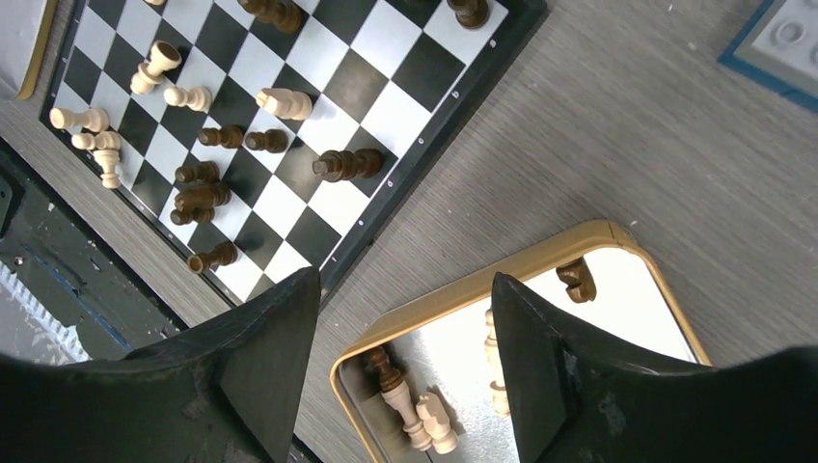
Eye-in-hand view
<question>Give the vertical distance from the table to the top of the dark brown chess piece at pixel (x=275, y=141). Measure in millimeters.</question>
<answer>43 millimetres</answer>
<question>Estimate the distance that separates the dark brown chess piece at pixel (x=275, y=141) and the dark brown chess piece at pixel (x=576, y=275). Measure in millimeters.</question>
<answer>194 millimetres</answer>
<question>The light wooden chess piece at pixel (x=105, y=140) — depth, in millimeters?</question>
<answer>306 millimetres</answer>
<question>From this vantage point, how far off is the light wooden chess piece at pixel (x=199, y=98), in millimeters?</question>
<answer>272 millimetres</answer>
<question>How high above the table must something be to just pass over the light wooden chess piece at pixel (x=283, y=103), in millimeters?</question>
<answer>54 millimetres</answer>
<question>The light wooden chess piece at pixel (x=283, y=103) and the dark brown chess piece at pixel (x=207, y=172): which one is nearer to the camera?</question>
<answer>the light wooden chess piece</answer>
